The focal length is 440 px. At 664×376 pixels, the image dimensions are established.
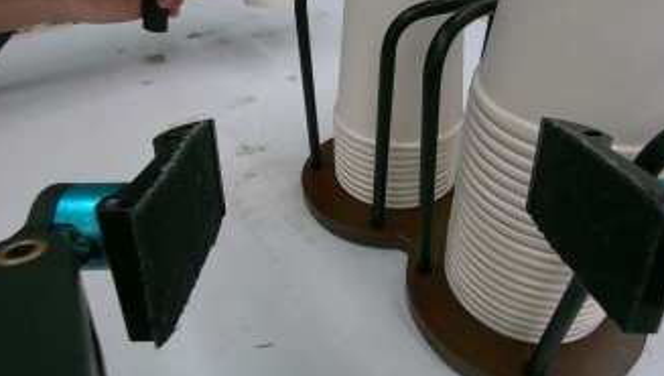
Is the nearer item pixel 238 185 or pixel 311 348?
pixel 311 348

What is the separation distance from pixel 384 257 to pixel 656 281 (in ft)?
0.559

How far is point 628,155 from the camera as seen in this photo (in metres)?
0.125

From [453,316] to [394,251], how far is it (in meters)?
0.054

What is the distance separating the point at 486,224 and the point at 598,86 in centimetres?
6.5

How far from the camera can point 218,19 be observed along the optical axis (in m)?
0.539

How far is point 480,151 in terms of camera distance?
0.155m

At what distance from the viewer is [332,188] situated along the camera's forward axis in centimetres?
26.8

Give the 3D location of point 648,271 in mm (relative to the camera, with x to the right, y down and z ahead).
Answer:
(53, 14, 72)

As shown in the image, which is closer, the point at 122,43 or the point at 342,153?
the point at 342,153

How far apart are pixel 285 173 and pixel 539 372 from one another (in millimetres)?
188

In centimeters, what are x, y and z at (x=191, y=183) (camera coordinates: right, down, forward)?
(-2.9, -0.1, 9.3)

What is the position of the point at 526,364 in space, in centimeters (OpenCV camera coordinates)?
(7.8, 7.0, 17.6)

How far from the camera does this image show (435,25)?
0.652ft

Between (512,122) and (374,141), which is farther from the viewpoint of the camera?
(374,141)

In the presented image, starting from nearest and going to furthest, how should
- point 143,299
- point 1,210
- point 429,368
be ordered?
point 143,299 < point 429,368 < point 1,210

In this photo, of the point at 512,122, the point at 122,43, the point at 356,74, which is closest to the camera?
the point at 512,122

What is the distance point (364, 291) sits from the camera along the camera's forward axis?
0.736 ft

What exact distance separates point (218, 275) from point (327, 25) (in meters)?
0.364

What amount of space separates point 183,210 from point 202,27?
1.609ft

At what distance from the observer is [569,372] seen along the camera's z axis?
6.95 inches

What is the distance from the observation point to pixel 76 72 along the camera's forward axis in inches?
17.32

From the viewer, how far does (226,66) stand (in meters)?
0.435
